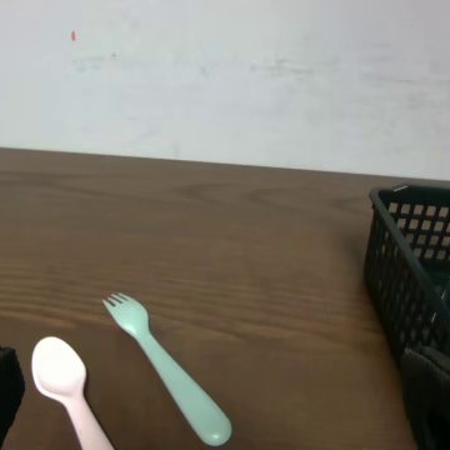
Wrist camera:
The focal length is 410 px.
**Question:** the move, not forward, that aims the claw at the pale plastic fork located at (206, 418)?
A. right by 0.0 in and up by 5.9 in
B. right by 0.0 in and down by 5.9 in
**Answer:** B

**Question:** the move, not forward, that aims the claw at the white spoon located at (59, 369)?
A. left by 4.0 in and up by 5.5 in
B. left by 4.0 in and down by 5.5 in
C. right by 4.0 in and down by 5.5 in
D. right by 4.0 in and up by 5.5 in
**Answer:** B

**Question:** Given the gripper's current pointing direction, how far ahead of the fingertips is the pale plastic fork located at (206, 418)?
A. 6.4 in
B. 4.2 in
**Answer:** B

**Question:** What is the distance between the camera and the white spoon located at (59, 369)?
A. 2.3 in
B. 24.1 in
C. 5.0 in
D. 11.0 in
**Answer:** D

